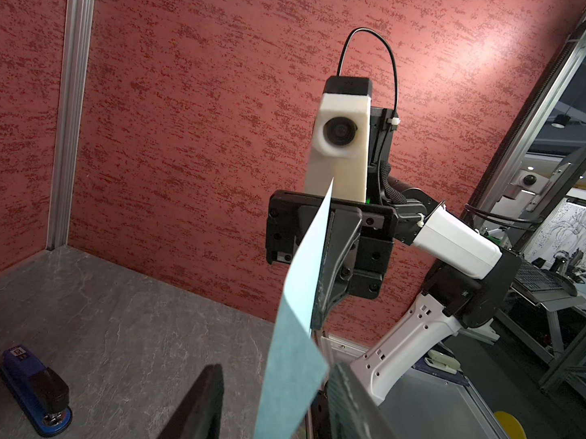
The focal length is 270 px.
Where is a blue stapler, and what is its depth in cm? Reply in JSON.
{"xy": [35, 384], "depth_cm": 39.6}
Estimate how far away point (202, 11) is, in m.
0.604
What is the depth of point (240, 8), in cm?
60.0
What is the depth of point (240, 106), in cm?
65.7
